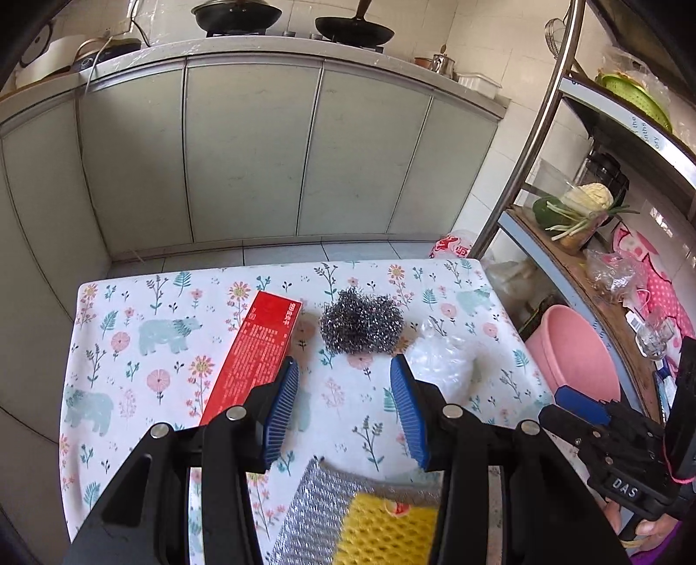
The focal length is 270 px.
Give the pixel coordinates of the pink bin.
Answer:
[574,352]

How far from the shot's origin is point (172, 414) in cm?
16.0

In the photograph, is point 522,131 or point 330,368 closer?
point 330,368

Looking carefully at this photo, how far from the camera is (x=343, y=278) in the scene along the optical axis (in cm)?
28.7

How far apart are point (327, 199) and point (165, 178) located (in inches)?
22.97

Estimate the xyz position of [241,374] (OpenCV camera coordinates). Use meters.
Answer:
(-0.074, 0.056, 0.174)

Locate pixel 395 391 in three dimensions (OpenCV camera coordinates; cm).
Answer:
(2.1, 4.1, 10.8)

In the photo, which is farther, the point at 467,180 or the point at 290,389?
the point at 467,180

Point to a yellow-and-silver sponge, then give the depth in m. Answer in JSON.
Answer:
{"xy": [374, 522], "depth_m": 0.118}

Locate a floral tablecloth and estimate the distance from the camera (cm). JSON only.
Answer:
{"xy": [131, 348], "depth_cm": 18.2}

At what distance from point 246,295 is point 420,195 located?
1001 mm

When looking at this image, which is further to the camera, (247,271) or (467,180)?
(467,180)

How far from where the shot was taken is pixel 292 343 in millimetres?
230

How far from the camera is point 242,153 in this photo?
701 mm

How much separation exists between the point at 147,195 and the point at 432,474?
0.995 meters

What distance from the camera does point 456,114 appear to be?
778 mm

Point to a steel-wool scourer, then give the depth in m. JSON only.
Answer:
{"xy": [361, 322], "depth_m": 0.225}

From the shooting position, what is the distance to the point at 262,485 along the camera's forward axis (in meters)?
0.145

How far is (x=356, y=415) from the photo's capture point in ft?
0.653

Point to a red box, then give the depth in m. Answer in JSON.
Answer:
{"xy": [252, 352], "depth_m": 0.189}

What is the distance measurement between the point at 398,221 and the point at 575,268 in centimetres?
80.9

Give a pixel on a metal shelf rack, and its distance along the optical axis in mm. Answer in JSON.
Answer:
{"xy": [538, 249], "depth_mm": 477}

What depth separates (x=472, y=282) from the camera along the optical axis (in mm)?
341
